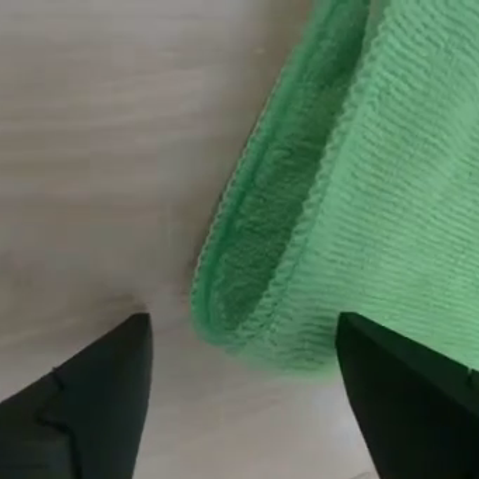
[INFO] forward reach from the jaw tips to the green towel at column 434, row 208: 1.0 inches.
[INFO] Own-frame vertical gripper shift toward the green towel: Up.
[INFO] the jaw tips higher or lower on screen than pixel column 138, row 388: Higher.
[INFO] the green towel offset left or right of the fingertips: 2.1 inches to the right.
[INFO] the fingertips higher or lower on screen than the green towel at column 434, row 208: Lower.
